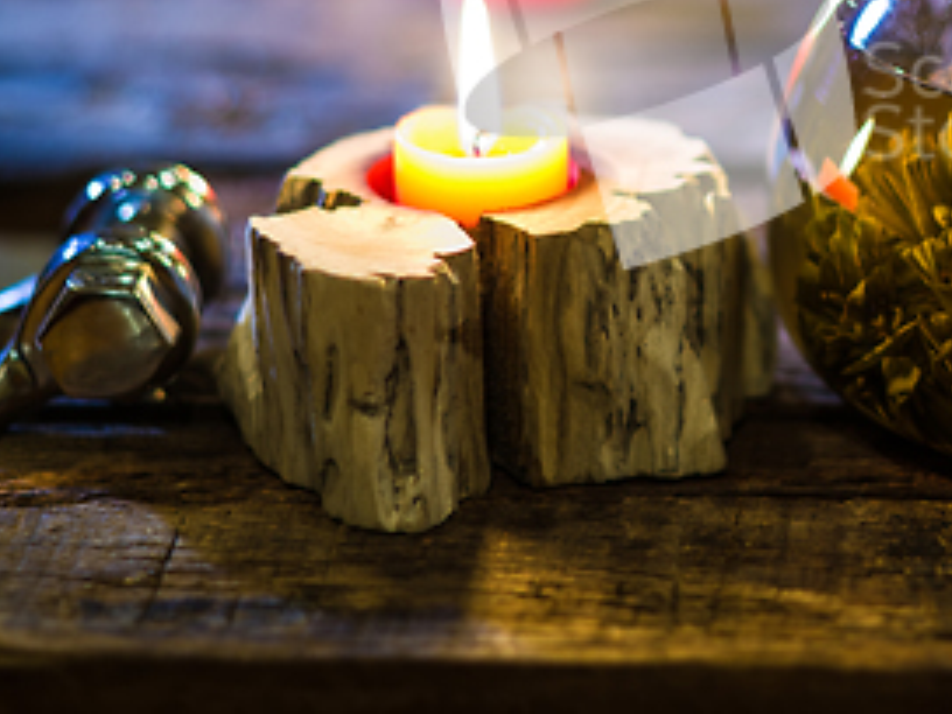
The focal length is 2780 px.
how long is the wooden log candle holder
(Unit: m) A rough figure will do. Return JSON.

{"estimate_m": 0.10}

